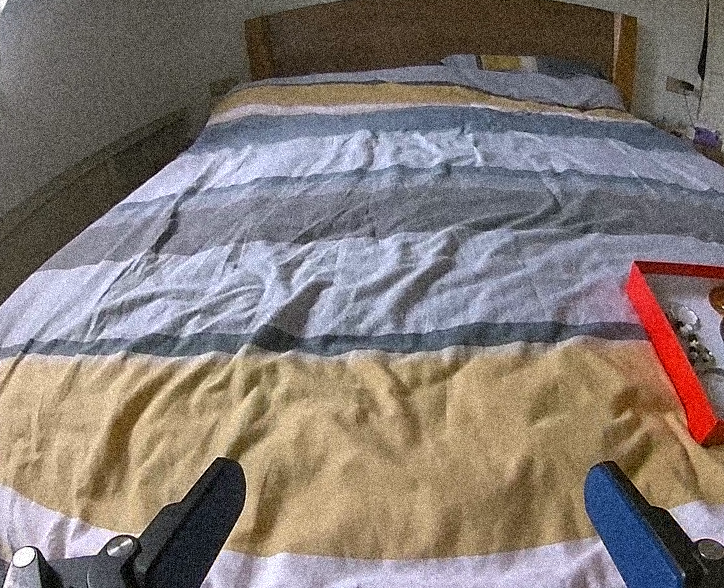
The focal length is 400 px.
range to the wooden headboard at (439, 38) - 152 cm
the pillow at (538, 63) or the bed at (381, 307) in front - the bed
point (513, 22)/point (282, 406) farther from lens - point (513, 22)
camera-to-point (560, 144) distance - 81 cm
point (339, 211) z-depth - 56 cm
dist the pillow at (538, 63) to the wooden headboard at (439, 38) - 45 cm
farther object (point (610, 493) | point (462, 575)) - point (462, 575)
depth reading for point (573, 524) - 18 cm
